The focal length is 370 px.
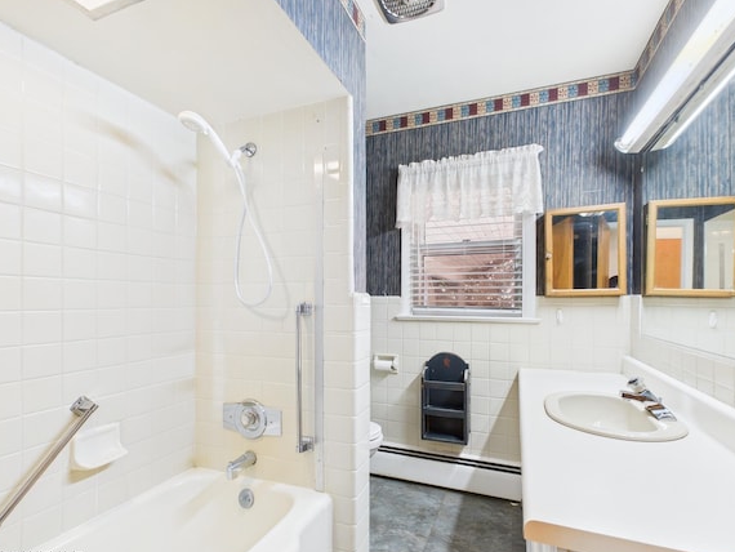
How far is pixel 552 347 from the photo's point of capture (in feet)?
7.10

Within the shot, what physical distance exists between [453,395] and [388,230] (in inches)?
47.3

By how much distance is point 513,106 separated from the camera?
2.30 metres

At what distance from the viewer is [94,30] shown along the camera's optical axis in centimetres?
118

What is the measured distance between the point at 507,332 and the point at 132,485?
203 cm

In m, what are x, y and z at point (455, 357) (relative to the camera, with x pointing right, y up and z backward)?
(0.57, -0.52, -2.34)

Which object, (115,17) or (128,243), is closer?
(115,17)

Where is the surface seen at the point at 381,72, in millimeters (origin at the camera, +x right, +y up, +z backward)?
(82, 1168, -2120)

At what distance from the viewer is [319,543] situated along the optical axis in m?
1.39

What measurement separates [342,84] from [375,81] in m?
0.87

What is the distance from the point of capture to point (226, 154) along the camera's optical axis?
1.55 m

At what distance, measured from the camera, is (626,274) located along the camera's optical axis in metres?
2.00

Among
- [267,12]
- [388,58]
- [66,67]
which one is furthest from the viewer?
[388,58]

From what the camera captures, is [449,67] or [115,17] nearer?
[115,17]

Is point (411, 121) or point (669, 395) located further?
point (411, 121)

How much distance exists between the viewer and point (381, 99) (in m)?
2.42

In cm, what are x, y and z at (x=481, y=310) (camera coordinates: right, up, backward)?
(75, -22, -240)

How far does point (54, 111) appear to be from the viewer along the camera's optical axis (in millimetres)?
1280

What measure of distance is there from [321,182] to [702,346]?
1.67m

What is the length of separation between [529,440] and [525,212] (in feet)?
4.82

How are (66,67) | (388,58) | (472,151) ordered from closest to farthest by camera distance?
(66,67) < (388,58) < (472,151)

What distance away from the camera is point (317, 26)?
1282 mm

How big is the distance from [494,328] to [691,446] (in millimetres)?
1234
